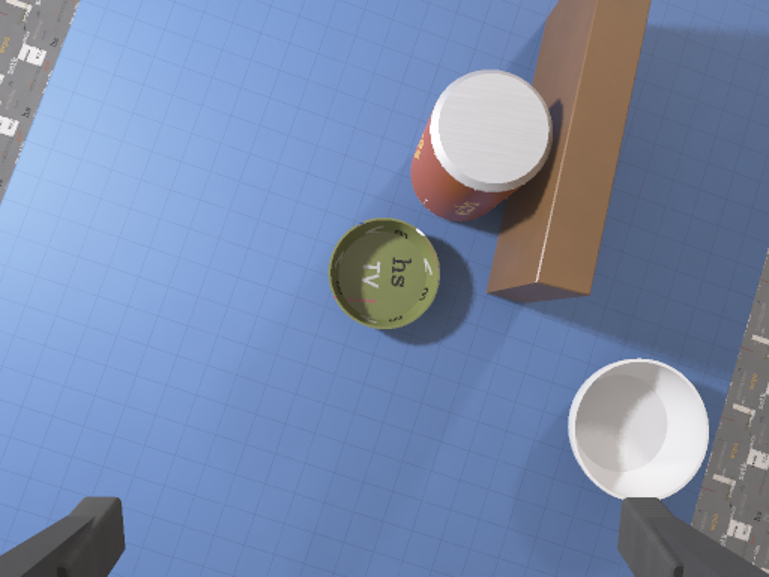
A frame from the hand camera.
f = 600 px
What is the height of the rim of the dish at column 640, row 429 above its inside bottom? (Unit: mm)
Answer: 30 millimeters.
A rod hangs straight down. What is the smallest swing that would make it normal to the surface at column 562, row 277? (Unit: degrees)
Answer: 0°.
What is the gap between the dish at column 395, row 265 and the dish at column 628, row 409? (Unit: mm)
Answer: 123 millimeters.
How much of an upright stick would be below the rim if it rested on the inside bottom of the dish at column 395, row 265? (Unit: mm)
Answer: 20 millimeters.
